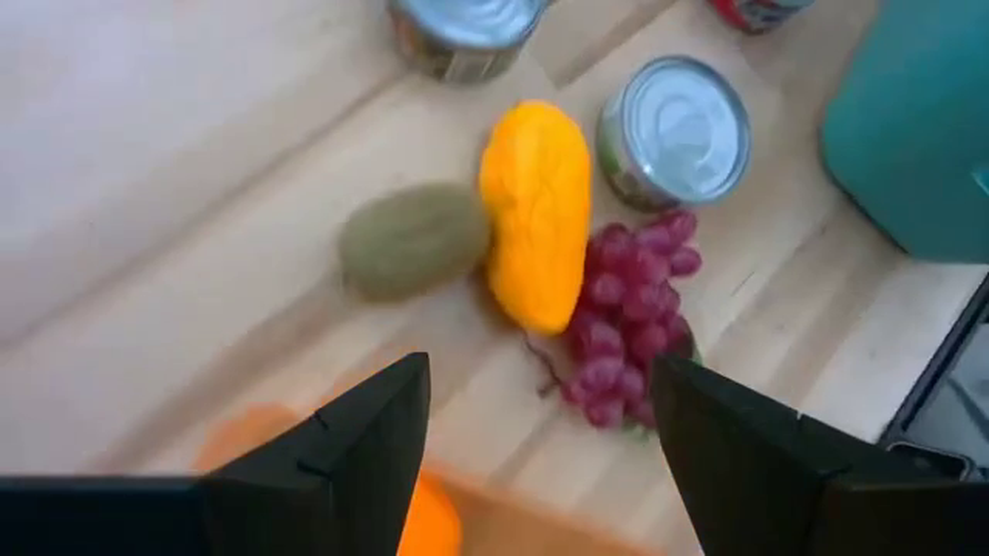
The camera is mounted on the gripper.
Tell me the along-axis distance from the gripper's tips to the kiwi. In m, please. Leave out the unit.
0.111
Along the viewing direction, how far away is the orange mango? In m, please. Leave out the unit.
0.224
Is the kiwi left or right of the gripper, and by how much? In m, please. Leave out the unit. Count right as positive.
-0.048
Looking at the wrist camera feed, what's the up/down separation between the orange mango and the gripper's pointing line? In m, please. Leave out the unit. Use signs: + is down.
-0.008
